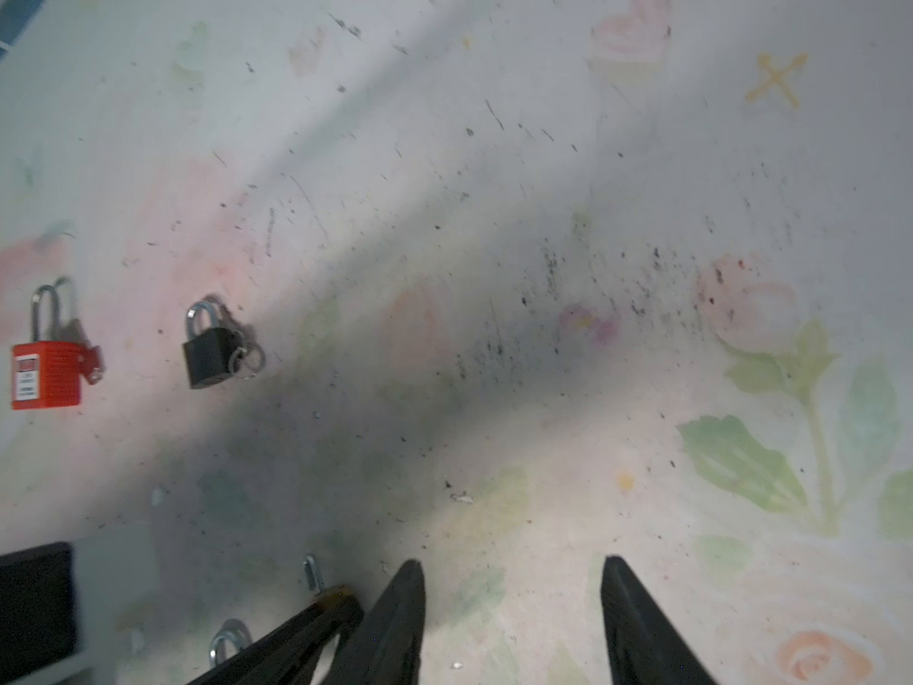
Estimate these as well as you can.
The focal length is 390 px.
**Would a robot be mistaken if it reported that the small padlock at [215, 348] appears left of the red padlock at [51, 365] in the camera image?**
yes

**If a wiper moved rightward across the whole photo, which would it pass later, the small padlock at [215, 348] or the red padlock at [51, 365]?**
the small padlock

